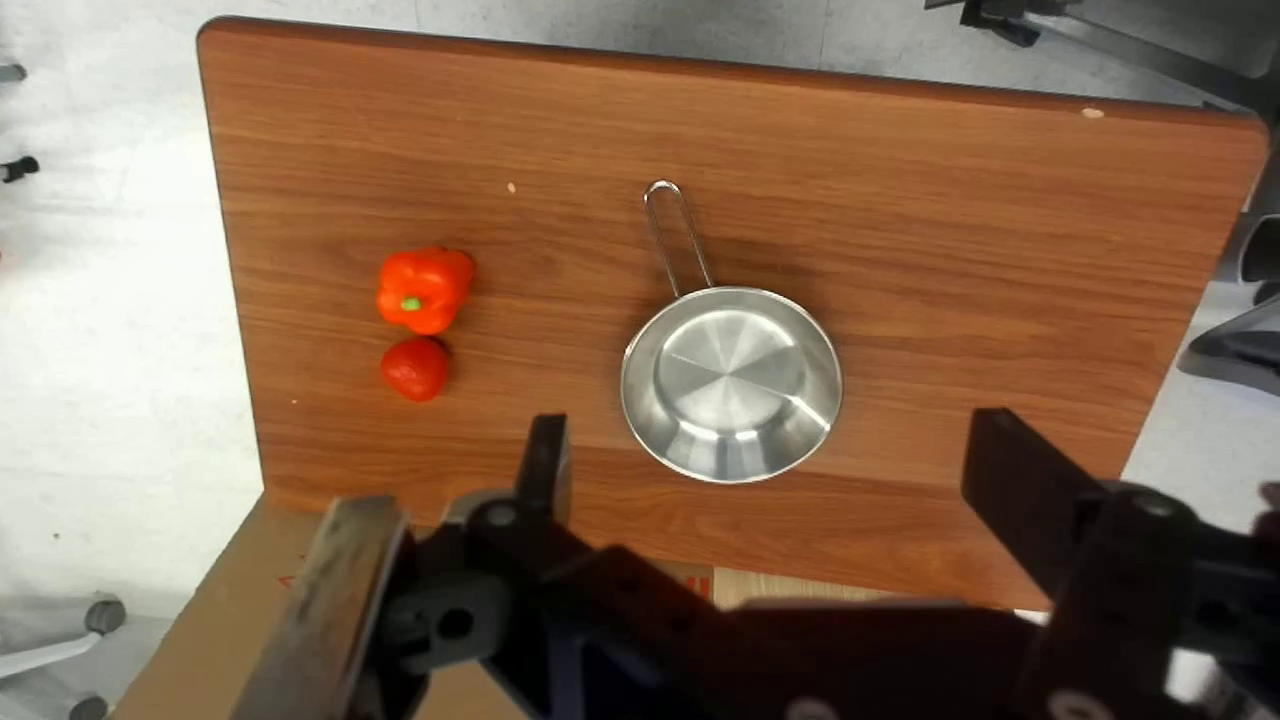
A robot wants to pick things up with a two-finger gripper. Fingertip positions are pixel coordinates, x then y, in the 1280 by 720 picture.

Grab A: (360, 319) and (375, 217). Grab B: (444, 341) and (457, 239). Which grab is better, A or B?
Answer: B

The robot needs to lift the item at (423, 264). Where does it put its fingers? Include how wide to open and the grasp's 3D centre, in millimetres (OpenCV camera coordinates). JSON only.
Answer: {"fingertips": [[371, 270], [480, 300]], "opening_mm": 65, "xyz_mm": [-124, -43, 428]}

